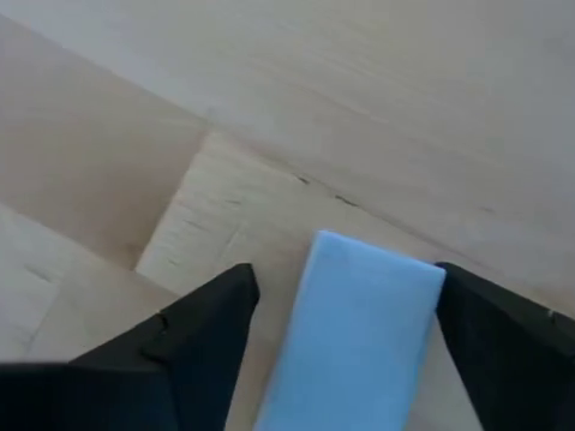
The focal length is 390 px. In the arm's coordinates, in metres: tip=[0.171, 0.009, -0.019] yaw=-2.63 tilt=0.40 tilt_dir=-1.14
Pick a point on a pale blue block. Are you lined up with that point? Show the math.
Pale blue block: at (347, 342)
Where the gripper would land: (347, 281)
Error right in the picture ≈ -0.002 m
Error up in the picture ≈ -0.014 m
Picture right, in the arm's axes = (cos(yaw), sin(yaw)) = (cos(-2.63), sin(-2.63)) = (-0.872, -0.490)
Picture up, in the arm's axes = (-sin(yaw), cos(yaw)) = (0.490, -0.872)
Move = error right × picture right + error up × picture up = -0.002 × (-0.872, -0.490) + (-0.014) × (0.490, -0.872) = (-0.005, 0.013) m
Goal = tip + move = (0.171, 0.009) + (-0.005, 0.013) = (0.166, 0.022) m
Distance to move = √((-0.005)² + 0.013²) = 0.014 m
Lined up (within 0.02 m)? 0.014 < 0.02, so yes
